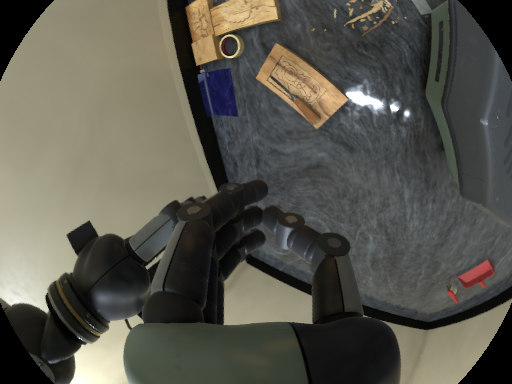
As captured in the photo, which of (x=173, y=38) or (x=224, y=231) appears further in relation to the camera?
(x=173, y=38)

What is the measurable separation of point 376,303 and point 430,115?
166.9cm

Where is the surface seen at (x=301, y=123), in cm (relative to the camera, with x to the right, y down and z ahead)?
(15.4, -23.2, 52.3)

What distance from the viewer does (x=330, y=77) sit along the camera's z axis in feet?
1.19

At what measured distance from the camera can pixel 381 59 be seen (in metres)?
0.24

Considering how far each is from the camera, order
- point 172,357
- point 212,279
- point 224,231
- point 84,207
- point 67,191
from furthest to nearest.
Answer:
point 84,207 → point 67,191 → point 224,231 → point 212,279 → point 172,357

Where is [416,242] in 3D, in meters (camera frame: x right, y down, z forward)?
(0.739, 0.233, 0.496)

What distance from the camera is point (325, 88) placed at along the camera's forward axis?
378 millimetres

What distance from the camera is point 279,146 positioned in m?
0.64

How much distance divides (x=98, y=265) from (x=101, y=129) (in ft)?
1.72

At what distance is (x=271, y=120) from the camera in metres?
0.58

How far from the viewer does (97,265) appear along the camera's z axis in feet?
0.23

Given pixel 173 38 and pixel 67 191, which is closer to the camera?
pixel 67 191

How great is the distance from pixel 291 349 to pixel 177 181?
769 millimetres

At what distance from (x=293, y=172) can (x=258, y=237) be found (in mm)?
593

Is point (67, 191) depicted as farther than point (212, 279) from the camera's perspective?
Yes

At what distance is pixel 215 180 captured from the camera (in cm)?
92.0

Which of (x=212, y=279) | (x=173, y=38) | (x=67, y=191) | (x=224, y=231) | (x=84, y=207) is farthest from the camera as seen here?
(x=173, y=38)

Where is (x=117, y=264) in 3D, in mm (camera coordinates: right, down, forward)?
(-95, 50, 80)

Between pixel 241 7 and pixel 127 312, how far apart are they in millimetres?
690

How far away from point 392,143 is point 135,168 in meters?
0.86

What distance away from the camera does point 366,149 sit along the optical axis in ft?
1.46

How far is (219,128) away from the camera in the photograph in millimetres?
757
